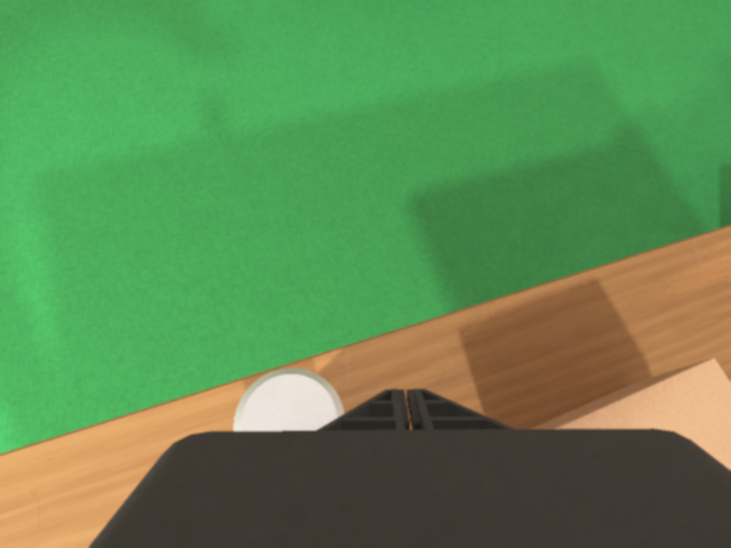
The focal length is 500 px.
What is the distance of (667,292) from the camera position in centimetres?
43.8

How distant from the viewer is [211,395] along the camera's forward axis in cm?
36.6

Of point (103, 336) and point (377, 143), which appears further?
point (377, 143)

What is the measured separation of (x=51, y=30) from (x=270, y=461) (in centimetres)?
206.4

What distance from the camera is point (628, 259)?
0.447m

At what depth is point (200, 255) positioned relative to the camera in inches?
54.83

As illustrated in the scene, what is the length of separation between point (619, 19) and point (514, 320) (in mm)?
2050

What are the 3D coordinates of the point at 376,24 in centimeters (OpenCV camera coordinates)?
(3.9, -90.8, 181.4)

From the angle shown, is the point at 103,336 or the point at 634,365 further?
the point at 103,336

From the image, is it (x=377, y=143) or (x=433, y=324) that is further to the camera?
(x=377, y=143)

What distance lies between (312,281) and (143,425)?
3.426 ft

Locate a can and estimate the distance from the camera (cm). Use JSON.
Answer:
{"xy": [288, 402], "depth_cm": 24.0}

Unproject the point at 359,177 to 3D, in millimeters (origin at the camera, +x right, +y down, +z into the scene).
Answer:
(-19, -299, 1546)

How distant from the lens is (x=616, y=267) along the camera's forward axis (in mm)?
443

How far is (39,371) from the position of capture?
1230 millimetres

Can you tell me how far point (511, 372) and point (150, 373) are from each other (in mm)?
1094

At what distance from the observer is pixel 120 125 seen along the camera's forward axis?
1.536 meters

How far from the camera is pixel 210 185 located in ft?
4.867
